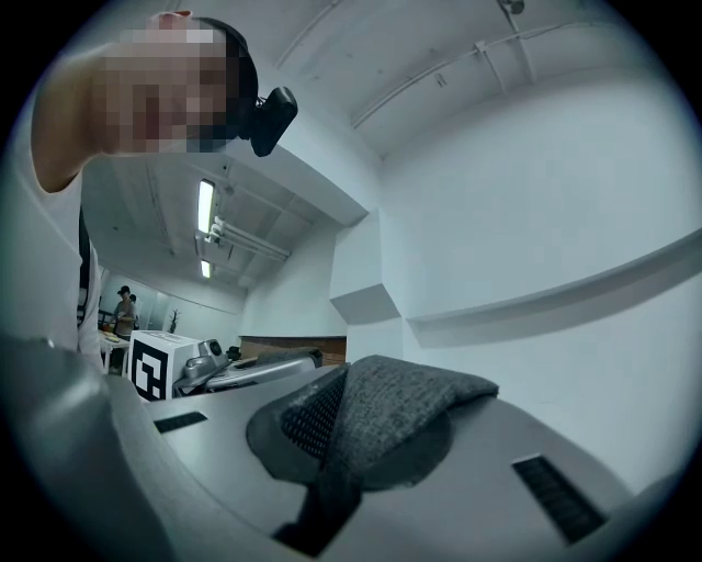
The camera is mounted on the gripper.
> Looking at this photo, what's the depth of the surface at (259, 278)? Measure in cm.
451.6
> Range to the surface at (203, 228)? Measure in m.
2.271
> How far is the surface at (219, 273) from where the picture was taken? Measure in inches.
179.9
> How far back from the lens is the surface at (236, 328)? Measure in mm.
5311
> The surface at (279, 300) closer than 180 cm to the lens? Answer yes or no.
No
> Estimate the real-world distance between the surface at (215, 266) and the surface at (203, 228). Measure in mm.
2348
